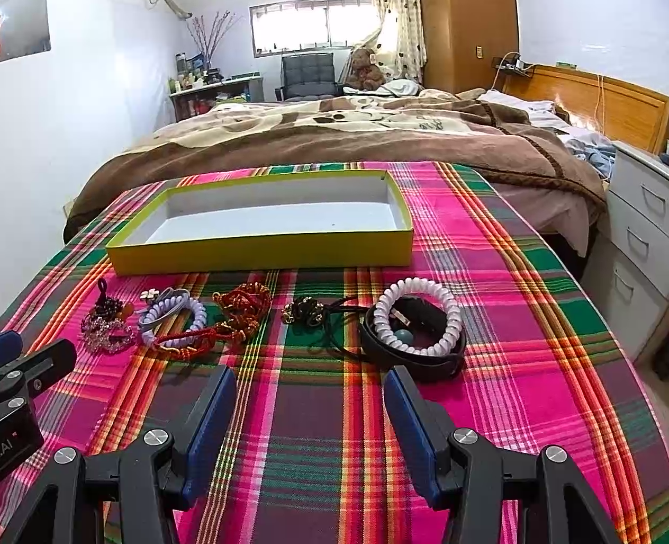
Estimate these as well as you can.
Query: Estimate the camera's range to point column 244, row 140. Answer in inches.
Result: ~34.1 inches.
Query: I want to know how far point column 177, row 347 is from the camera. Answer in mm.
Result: ~192 millimetres.
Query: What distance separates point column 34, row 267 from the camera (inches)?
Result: ~41.5 inches.
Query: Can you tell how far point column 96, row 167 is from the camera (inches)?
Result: ~58.3 inches.
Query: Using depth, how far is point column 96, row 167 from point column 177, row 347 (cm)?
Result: ~195.4 centimetres.
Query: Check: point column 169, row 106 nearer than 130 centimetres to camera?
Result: No.
